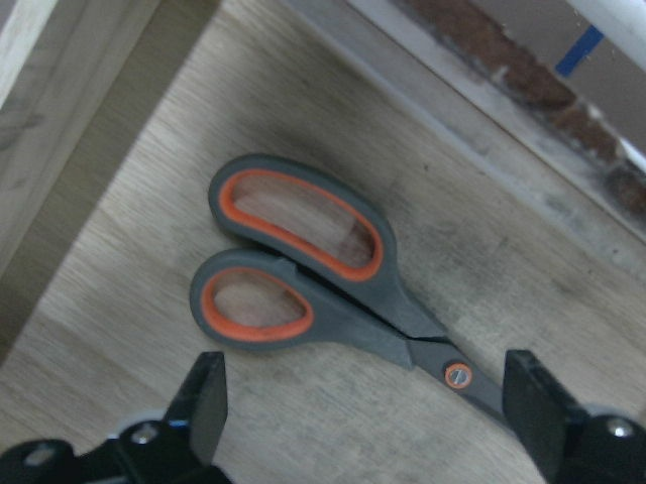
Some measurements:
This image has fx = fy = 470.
The displacement from the fingertips to the scissors located at (x=343, y=304) in the end-effector frame is 0.7 cm left, 1.0 cm up and 2.3 cm forward.
